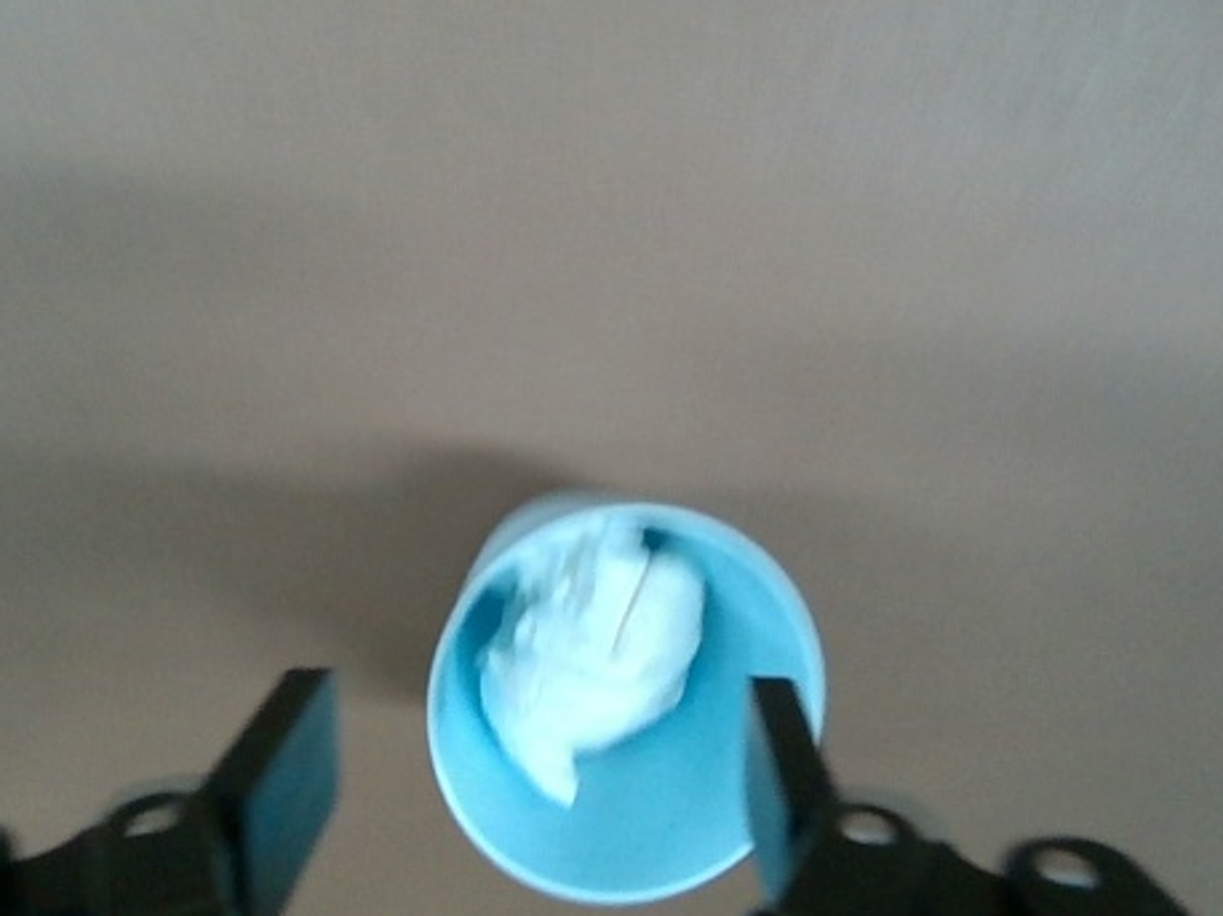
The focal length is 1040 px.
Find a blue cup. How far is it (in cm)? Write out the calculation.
Location: (663, 805)
Edge pixels: (534, 888), (709, 515)
Apparent span = √((709 − 534)² + (888 − 515)²) = 412 px
True span ≈ 8.7 cm
Distance from the camera = focal length × true span / apparent span = 1040 × 8.7 / 412 = 22.0 cm
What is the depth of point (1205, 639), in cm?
29.0
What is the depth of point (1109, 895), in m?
0.099
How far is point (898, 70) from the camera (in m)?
0.250
